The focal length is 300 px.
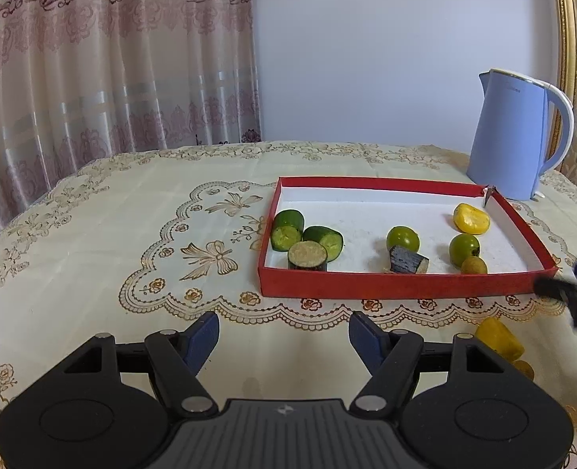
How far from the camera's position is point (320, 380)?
0.18 m

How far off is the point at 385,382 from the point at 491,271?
0.28 m

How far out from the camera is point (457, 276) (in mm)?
222

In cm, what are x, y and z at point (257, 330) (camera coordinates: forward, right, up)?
(22.2, -2.4, -7.5)

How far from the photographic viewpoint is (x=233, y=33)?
1.07 metres

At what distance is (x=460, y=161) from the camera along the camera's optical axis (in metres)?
0.57

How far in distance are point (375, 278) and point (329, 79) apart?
3.736 ft

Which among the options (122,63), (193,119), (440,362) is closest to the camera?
(440,362)

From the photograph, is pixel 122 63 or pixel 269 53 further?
pixel 269 53

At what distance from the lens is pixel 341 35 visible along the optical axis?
3.281ft

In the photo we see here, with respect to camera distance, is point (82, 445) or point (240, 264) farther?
point (240, 264)

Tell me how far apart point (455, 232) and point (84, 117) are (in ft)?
3.17

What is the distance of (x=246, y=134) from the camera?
1.37 metres

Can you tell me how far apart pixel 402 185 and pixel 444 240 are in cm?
10.2

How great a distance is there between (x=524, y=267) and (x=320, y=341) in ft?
0.87

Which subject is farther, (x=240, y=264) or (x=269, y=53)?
(x=269, y=53)

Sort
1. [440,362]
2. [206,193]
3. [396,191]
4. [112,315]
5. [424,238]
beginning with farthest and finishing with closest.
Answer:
[206,193] > [396,191] > [424,238] > [112,315] > [440,362]

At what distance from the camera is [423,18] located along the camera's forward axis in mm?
827

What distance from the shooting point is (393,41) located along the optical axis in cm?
93.9

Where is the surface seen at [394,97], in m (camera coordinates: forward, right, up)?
(1.075, 0.436, 0.566)

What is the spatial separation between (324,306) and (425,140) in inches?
45.08

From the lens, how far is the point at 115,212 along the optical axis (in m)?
0.40

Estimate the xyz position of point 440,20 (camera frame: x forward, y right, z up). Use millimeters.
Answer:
(797, 577, 821)
